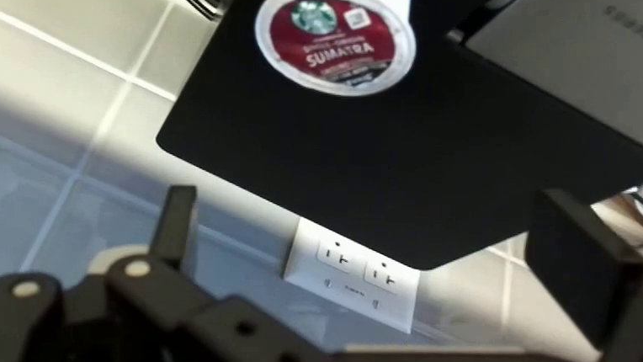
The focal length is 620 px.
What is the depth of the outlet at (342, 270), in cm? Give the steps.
Physical size ~ 12.4 cm
Edges: (290, 247), (415, 304)
Apparent size = sqrt((415 - 290)**2 + (304 - 247)**2) = 137 px
Depth = focal length * physical size / apparent size = 620 * 12.4 / 137 = 56.1 cm
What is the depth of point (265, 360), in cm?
8.4
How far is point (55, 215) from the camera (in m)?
0.462
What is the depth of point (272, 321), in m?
0.093
